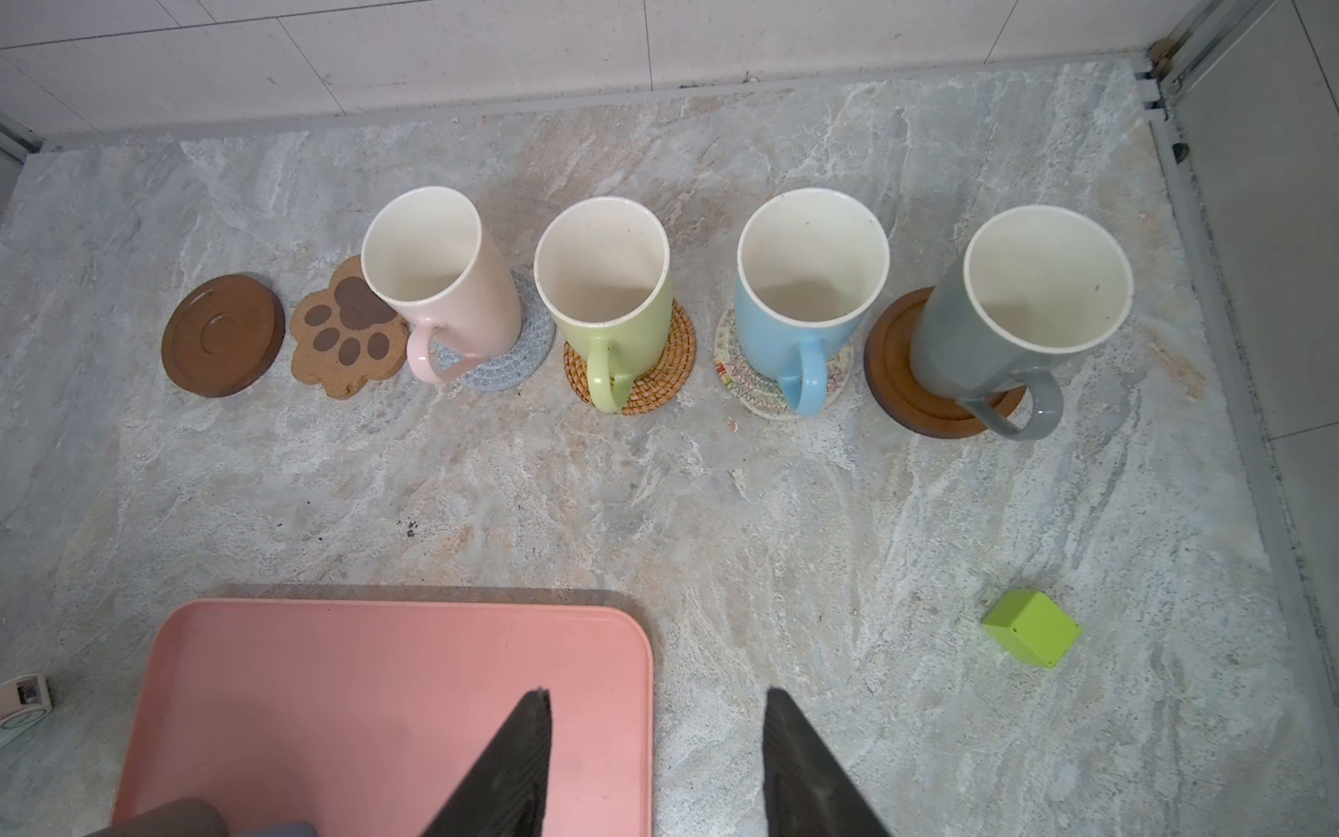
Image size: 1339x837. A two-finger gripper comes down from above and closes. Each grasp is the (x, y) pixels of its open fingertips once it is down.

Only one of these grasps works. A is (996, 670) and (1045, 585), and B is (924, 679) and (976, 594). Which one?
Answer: A

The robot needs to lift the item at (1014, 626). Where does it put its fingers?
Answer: [[992, 558], [1053, 695]]

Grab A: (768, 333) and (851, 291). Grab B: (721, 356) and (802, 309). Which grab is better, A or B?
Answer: B

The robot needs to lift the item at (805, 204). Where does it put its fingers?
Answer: [[726, 287], [874, 319]]

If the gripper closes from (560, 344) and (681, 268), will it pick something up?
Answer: Yes

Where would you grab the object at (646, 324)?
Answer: [[557, 339], [681, 269]]

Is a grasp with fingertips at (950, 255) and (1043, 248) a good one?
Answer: No

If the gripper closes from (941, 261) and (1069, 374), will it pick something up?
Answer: Yes

